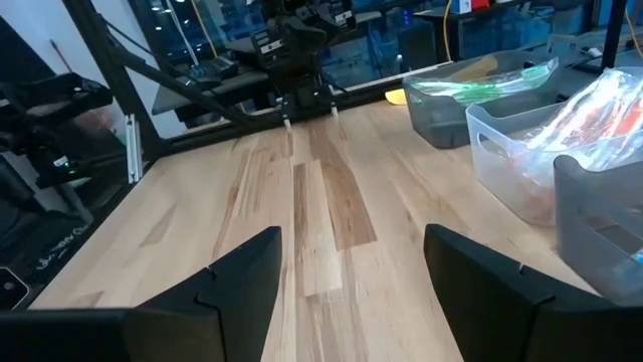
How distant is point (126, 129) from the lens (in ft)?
2.163

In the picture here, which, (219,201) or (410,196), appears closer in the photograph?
(410,196)

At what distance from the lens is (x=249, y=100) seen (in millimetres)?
1034

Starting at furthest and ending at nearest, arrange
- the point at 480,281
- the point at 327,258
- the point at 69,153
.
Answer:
1. the point at 69,153
2. the point at 327,258
3. the point at 480,281

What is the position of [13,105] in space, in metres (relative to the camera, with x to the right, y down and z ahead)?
(-0.582, -0.141, 0.597)

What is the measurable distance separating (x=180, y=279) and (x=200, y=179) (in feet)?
0.830

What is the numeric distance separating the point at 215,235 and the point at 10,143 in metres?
0.507

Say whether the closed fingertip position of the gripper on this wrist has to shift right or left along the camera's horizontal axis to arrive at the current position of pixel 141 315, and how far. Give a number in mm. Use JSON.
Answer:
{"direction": "left", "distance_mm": 32}

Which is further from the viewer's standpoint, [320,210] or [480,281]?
[320,210]

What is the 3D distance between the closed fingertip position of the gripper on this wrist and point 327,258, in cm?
22.4

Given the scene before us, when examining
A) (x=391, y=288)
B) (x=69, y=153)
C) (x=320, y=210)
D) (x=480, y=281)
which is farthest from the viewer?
(x=69, y=153)

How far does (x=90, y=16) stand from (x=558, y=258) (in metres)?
0.784

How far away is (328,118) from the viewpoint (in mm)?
693

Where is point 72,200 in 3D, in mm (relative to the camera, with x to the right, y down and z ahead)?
(-495, 37, 625)

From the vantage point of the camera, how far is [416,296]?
0.862 ft

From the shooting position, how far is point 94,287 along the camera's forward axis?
369 mm

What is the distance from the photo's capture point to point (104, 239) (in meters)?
0.461

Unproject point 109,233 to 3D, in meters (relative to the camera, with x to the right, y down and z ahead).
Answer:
(-0.321, 0.077, 0.473)

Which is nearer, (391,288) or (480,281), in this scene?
(480,281)

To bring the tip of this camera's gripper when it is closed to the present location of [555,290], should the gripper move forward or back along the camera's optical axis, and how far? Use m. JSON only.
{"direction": "back", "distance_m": 0.046}

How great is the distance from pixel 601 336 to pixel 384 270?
254 mm

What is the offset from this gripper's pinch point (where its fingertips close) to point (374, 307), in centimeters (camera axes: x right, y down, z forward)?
(2.7, 8.3, 15.4)

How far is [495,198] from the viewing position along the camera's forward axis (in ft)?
1.132

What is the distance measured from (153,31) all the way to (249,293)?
402.4 centimetres

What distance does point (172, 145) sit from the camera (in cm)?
73.3

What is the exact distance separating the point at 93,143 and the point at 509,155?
0.800 meters

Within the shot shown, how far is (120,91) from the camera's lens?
645mm
